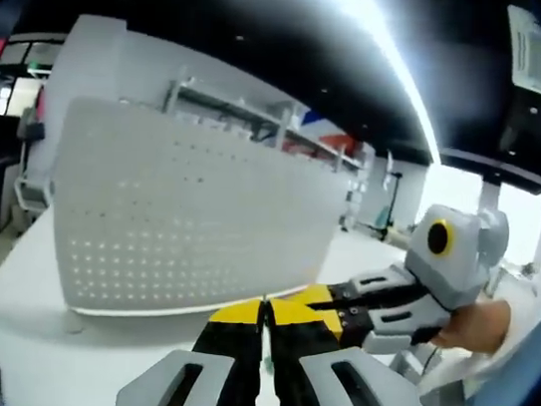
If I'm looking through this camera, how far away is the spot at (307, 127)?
379.7 centimeters
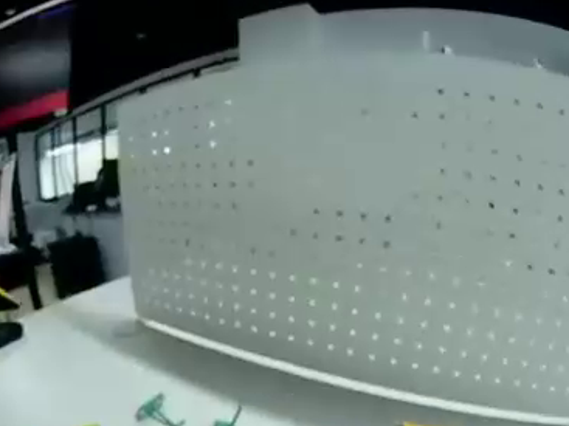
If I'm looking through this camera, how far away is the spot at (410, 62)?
28.3 centimeters
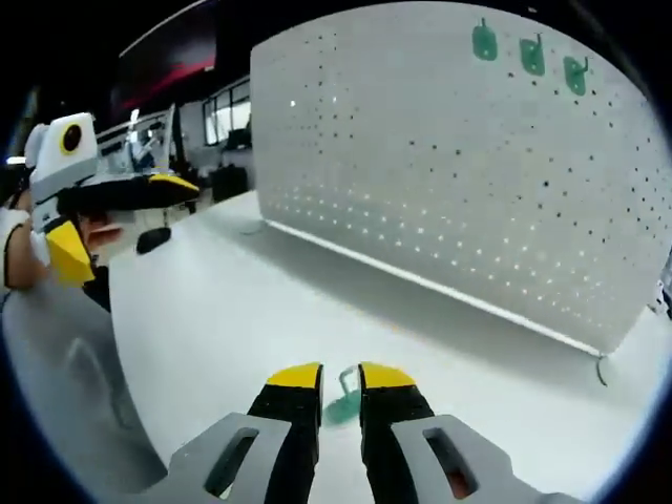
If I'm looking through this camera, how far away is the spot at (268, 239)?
38.4 centimeters
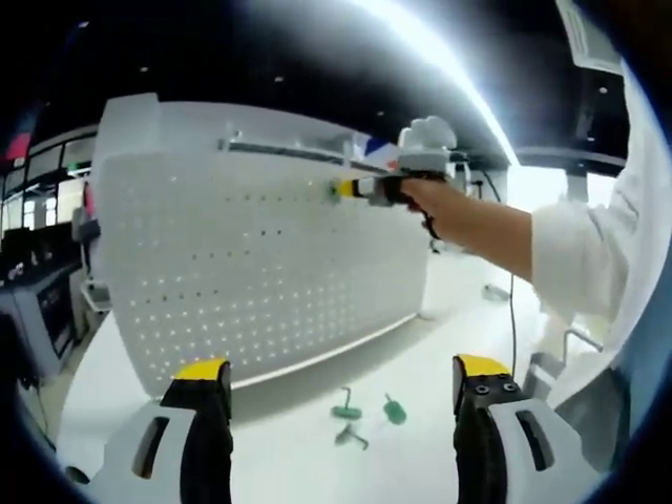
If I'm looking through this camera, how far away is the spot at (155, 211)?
20.6 centimeters
